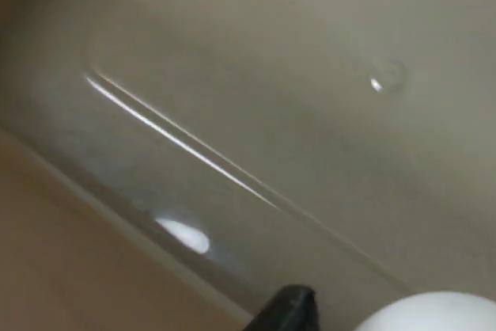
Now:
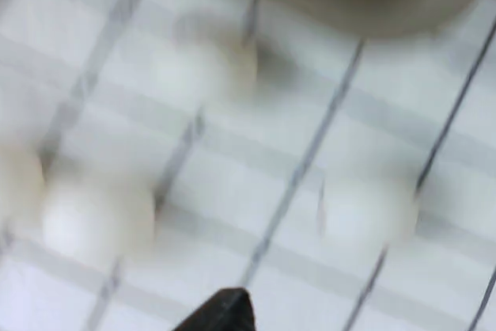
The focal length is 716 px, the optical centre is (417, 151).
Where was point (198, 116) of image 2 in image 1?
out of view
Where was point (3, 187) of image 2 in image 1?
out of view
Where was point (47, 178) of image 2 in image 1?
out of view
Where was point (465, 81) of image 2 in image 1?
out of view
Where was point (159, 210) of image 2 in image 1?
out of view
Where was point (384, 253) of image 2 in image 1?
out of view
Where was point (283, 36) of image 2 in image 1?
out of view
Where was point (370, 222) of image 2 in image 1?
out of view
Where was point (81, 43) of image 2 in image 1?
out of view
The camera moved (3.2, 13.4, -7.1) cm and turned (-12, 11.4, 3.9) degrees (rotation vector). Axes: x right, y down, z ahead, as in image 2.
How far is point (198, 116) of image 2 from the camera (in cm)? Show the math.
Match in image 1: out of view, so can't triangulate
Estimated depth ≈ 29.9 cm
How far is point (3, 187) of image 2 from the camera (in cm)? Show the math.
Match in image 1: out of view, so can't triangulate
Estimated depth ≈ 28.5 cm
